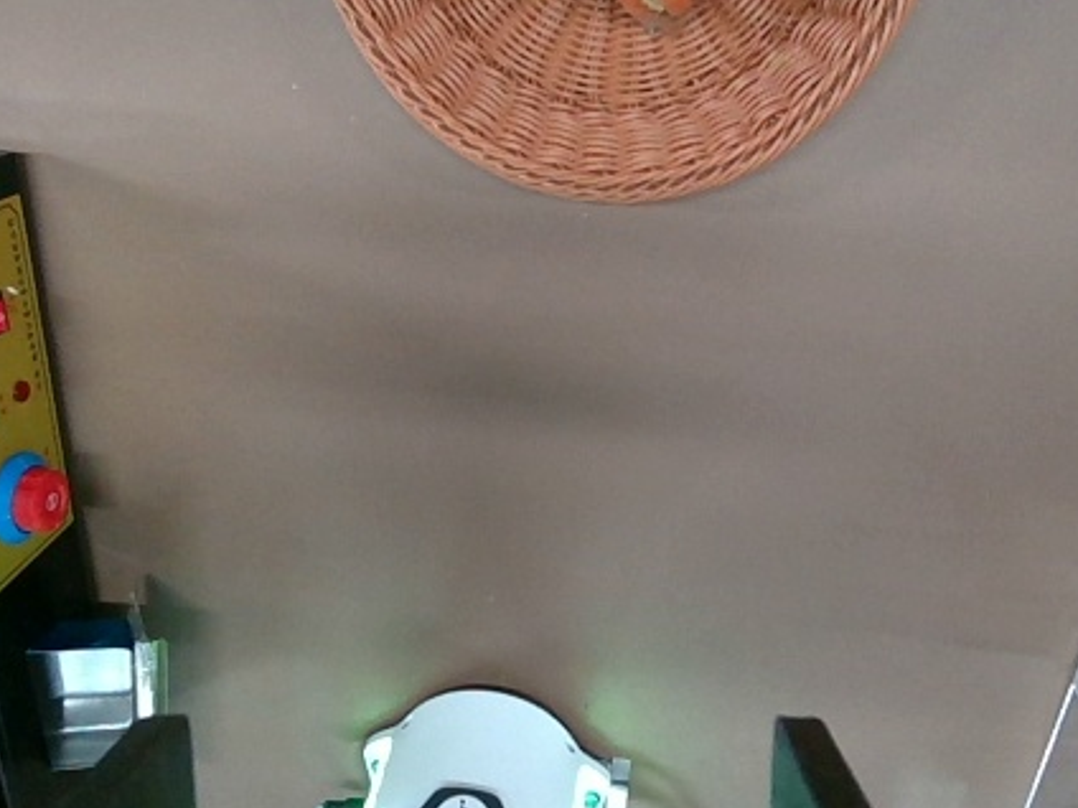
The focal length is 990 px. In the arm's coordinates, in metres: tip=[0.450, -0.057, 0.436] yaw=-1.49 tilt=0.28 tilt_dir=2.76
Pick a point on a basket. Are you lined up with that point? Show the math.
Basket: at (481, 11)
Where the gripper would land: (635, 199)
Gap right in the picture ≈ -0.083 m
Gap up in the picture ≈ 0.100 m
Picture right, in the arm's axes = (cos(yaw), sin(yaw)) = (cos(-1.49), sin(-1.49)) = (0.081, -0.997)
Picture up, in the arm's axes = (-sin(yaw), cos(yaw)) = (0.997, 0.081)
Move = gap right × picture right + gap up × picture up = -0.083 × (0.081, -0.997) + 0.100 × (0.997, 0.081) = (0.093, 0.091) m
New position = tip + move = (0.450, -0.057) + (0.093, 0.091) = (0.543, 0.034) m
Length of the move = √(0.093² + 0.091²) = 0.130 m
Lined up (within 0.02 m)? 0.130 ≥ 0.02, so no
